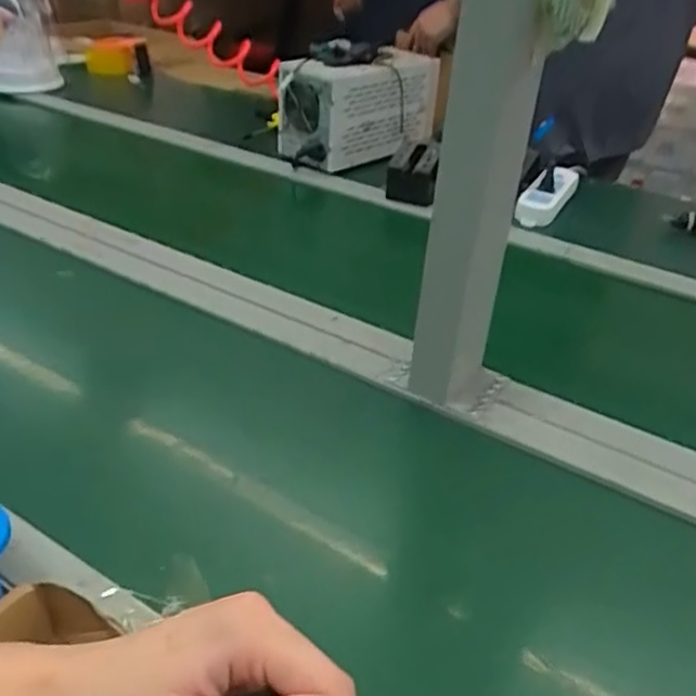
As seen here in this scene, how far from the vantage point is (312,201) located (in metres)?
1.10

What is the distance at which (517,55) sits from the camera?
19.72 inches

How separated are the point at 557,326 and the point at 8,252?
30.23 inches

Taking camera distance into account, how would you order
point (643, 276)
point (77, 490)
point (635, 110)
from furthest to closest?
1. point (77, 490)
2. point (635, 110)
3. point (643, 276)

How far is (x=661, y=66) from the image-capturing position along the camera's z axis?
135.2 cm

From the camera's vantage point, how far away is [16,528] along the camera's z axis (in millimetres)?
499

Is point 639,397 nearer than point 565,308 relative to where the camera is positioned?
No

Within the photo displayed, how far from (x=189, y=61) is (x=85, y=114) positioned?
0.34 m

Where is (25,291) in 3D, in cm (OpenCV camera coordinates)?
(-47.9, -8.5, 104.0)

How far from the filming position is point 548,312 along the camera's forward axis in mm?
958

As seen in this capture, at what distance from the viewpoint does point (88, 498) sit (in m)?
2.11

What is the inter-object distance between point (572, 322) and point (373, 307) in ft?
0.97

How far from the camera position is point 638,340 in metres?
1.01

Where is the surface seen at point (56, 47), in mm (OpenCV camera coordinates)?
(-661, -684, 1592)

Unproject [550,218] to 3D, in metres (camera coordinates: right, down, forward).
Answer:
(0.287, -0.184, 0.996)

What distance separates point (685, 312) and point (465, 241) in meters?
0.53

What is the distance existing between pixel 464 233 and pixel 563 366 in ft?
1.85

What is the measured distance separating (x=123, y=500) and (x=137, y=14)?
136.6 centimetres

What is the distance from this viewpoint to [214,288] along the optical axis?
31.26 inches

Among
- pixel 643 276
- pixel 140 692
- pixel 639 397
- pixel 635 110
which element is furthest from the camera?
pixel 635 110

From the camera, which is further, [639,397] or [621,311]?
[639,397]

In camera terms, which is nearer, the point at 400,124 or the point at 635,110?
the point at 400,124

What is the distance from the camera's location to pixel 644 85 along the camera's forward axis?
1356mm
